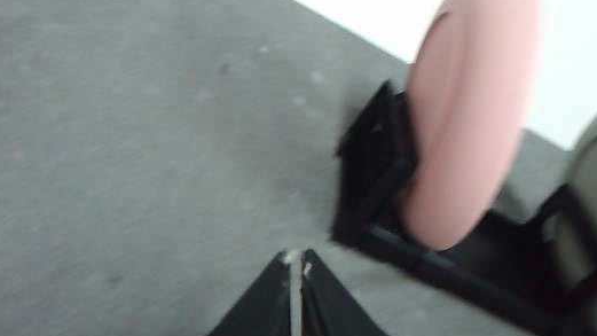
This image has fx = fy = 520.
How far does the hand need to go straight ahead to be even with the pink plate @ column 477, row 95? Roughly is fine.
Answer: About 17 cm
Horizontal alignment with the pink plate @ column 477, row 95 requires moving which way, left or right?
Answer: Right
